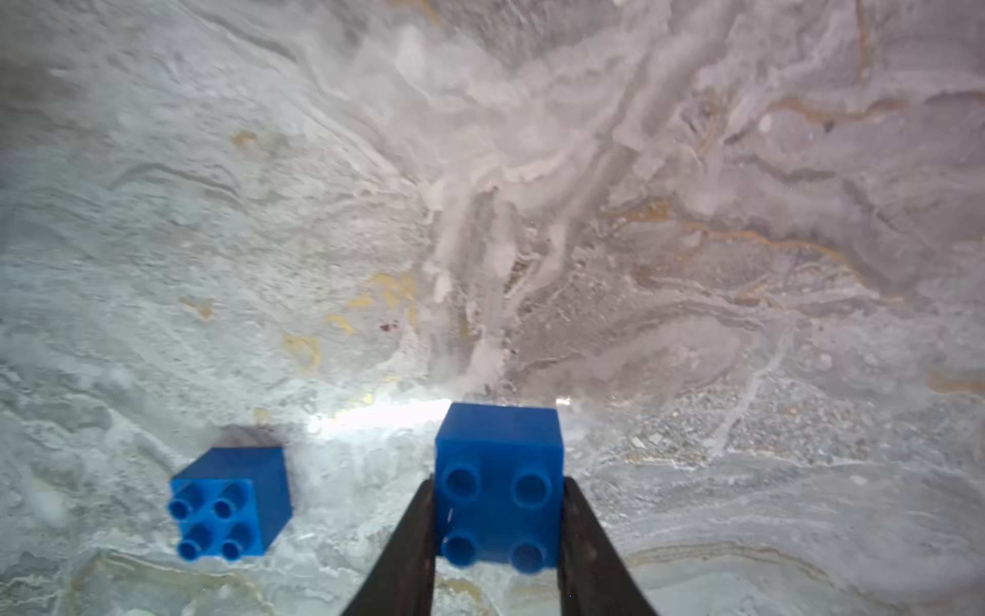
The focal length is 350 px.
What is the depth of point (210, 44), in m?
0.119
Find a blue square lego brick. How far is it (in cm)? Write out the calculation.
Pixel: (497, 445)
Edge pixels: (435, 484), (562, 492)
Size in pixels = √((562 - 435)² + (492 - 484)²) = 127 px
Actual size ≈ 3.1 cm
Distance = focal length · actual size / size in pixels = 350 · 3.1 / 127 = 8.5 cm
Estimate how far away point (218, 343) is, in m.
0.139
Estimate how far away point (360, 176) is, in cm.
12.6
